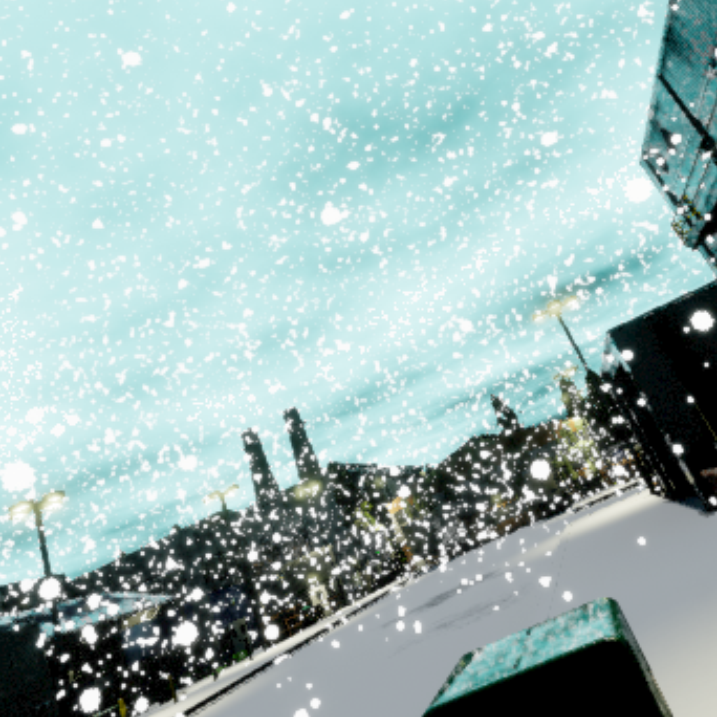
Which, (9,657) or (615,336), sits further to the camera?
(9,657)

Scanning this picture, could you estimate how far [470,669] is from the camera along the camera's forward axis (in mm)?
4939

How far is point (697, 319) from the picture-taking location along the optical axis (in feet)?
18.6

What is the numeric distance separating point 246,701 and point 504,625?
40.6ft

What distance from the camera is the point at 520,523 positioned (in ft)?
250

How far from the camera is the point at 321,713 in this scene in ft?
51.8

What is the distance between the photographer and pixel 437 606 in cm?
2792

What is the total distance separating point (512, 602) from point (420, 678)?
5655 mm

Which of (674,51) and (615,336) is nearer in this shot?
(615,336)

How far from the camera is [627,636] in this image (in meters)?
4.43

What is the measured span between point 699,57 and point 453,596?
22868 millimetres

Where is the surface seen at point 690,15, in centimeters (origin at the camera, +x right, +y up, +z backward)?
(1166, 1204, -2143)

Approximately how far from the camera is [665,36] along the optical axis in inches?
936

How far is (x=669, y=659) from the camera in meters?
7.48

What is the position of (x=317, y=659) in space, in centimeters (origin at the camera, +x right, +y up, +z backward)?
(-151, -1121, -2857)

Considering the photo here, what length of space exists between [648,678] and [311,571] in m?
59.1

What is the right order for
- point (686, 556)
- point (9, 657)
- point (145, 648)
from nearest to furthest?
1. point (686, 556)
2. point (9, 657)
3. point (145, 648)

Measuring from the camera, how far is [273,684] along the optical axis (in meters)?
26.5

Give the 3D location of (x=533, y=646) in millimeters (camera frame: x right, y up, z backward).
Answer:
(1163, -1817, -4788)

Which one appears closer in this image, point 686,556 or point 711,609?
point 711,609

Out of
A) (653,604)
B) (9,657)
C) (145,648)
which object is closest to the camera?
(653,604)

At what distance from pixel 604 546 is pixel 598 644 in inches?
679

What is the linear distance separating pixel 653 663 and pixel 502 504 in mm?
71694
